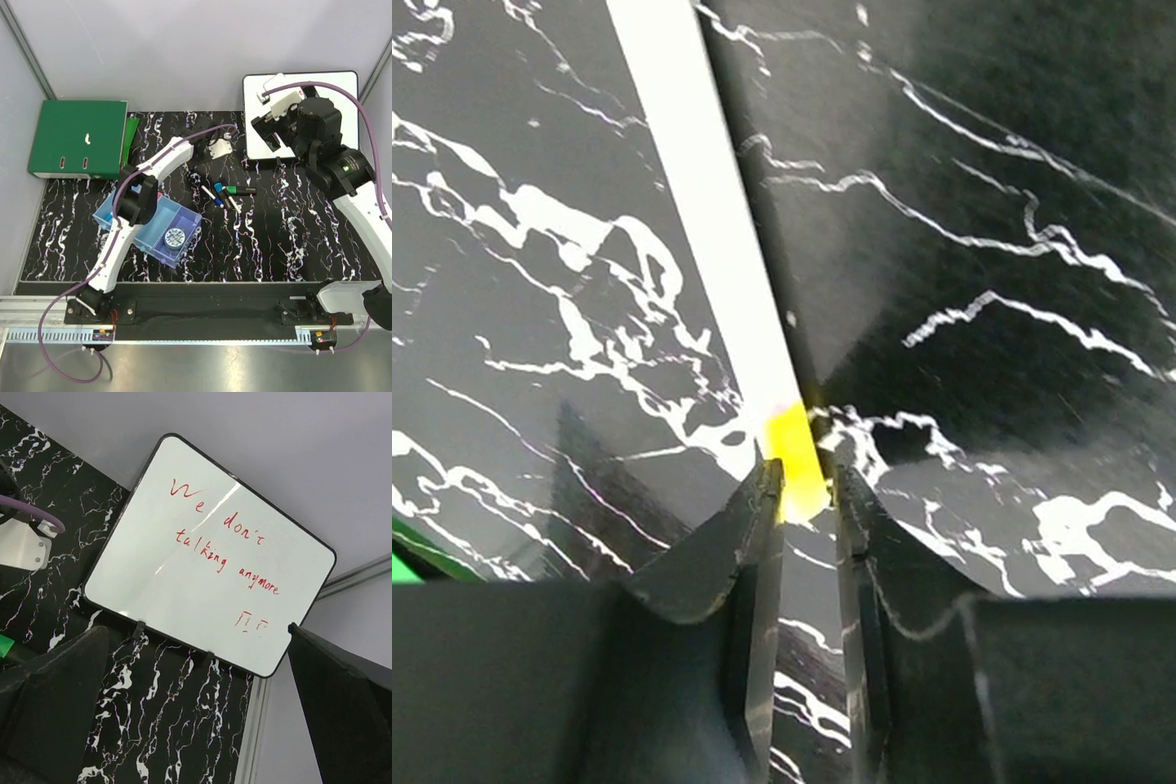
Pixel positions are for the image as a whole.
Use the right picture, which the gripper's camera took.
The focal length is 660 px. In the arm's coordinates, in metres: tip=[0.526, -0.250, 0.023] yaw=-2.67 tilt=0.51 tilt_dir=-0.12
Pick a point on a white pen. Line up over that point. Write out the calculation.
White pen: at (703, 227)
Where the gripper would land: (825, 454)
Gap right in the picture ~ -0.026 m
Gap up in the picture ~ 0.052 m
Picture right, in the arm's axes = (cos(yaw), sin(yaw)) = (cos(-2.67), sin(-2.67)) = (-0.891, -0.454)
Picture up, in the arm's axes = (-sin(yaw), cos(yaw)) = (0.454, -0.891)
Move = gap right * picture right + gap up * picture up = -0.026 * (-0.891, -0.454) + 0.052 * (0.454, -0.891) = (0.047, -0.035) m
Target = tip + move = (0.526, -0.250) + (0.047, -0.035) = (0.573, -0.285) m
Length of the move = sqrt(0.047**2 + (-0.035)**2) = 0.059 m
Lined up to begin with (within 0.02 m)? 0.059 >= 0.02, so no
